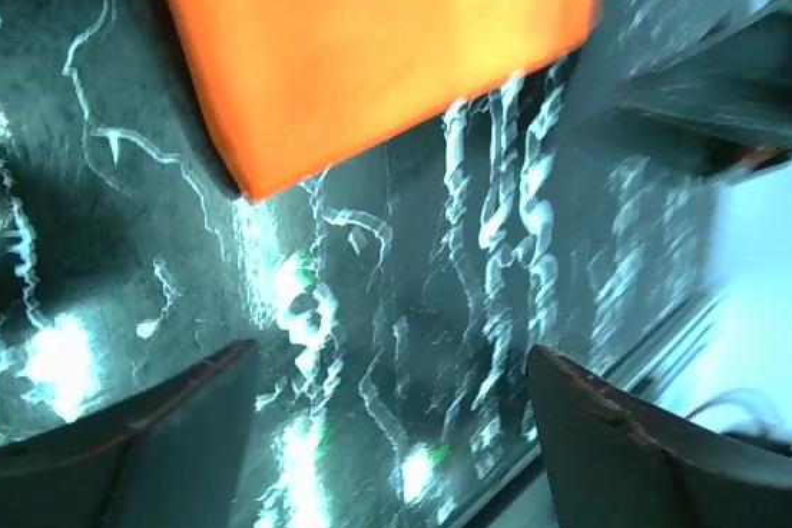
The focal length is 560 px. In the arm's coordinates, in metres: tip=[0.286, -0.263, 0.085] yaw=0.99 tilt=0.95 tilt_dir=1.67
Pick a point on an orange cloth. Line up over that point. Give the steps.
Orange cloth: pixel (327, 47)
Going straight down, the gripper lands at: (233, 294)
Gap right in the image ~ 0.029 m
Gap up in the image ~ 0.082 m
Image right, in the arm's axes = (cos(yaw), sin(yaw)) = (cos(0.99), sin(0.99)) = (0.549, 0.836)
Image up, in the arm's axes = (-sin(yaw), cos(yaw)) = (-0.836, 0.549)
Move = gap right * image right + gap up * image up = 0.029 * (0.549, 0.836) + 0.082 * (-0.836, 0.549) = (-0.053, 0.069) m
Goal = tip + move = (0.286, -0.263) + (-0.053, 0.069) = (0.233, -0.194) m
Distance to move = sqrt((-0.053)**2 + 0.069**2) = 0.087 m
Lined up before moving (within 0.02 m)? 0.087 >= 0.02, so no
